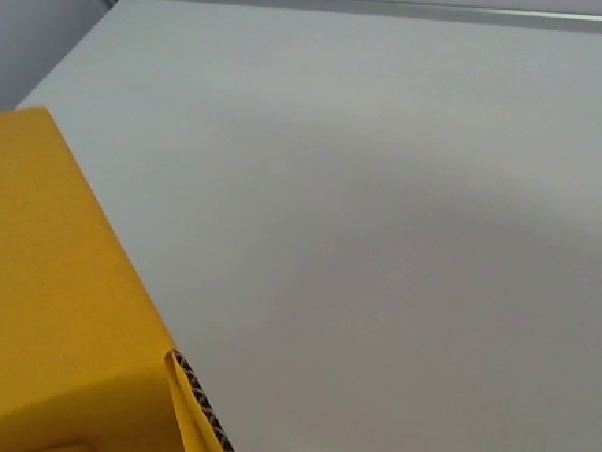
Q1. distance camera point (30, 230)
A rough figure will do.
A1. About 12 cm.

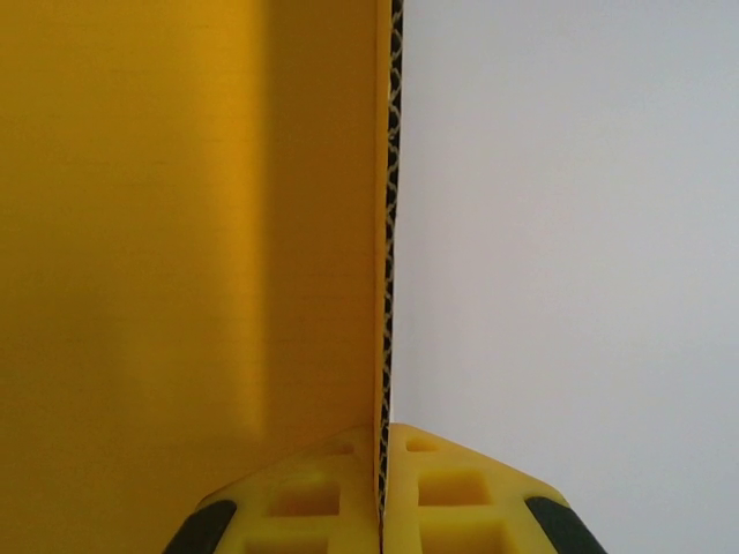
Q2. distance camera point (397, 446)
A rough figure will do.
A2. About 8 cm.

